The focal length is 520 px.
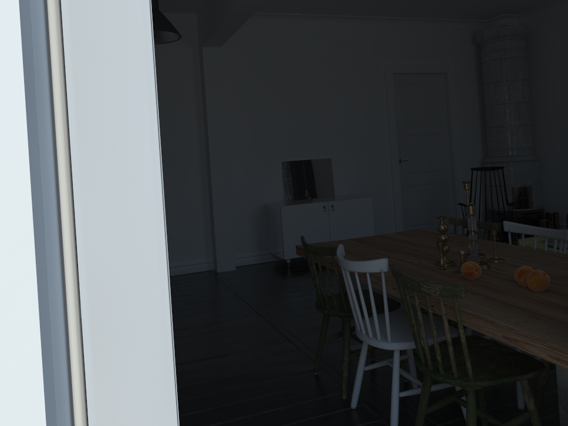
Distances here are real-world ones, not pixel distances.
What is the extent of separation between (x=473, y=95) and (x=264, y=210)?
3.63 metres

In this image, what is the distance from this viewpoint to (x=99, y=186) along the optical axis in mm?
282

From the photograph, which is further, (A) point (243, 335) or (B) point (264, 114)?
(B) point (264, 114)

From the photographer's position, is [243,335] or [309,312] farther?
[309,312]

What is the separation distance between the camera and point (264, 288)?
209 inches

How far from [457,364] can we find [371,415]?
739 millimetres

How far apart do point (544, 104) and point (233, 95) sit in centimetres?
435

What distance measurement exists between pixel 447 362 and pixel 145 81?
2150 millimetres

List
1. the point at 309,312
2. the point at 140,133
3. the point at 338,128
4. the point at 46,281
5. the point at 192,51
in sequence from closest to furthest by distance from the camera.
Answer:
the point at 46,281, the point at 140,133, the point at 309,312, the point at 192,51, the point at 338,128

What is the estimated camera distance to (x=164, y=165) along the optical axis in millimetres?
6040

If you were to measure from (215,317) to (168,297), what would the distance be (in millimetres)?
4306

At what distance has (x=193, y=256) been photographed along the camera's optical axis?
6.26m

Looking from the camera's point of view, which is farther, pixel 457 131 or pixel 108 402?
pixel 457 131

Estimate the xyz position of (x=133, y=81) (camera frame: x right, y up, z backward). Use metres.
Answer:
(-0.08, 0.07, -0.28)

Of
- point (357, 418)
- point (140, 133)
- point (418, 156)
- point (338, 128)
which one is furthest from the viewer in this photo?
point (418, 156)

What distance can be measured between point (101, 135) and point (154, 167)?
0.03m

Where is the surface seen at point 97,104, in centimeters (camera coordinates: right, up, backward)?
(-10, 6, -28)

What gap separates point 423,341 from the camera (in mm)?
2114

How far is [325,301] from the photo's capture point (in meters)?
2.98

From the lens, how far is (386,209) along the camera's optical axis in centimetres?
714

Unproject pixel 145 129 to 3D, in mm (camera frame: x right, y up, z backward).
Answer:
(-78, 47, -288)

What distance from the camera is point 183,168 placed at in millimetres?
6125

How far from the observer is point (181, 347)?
3.86 m
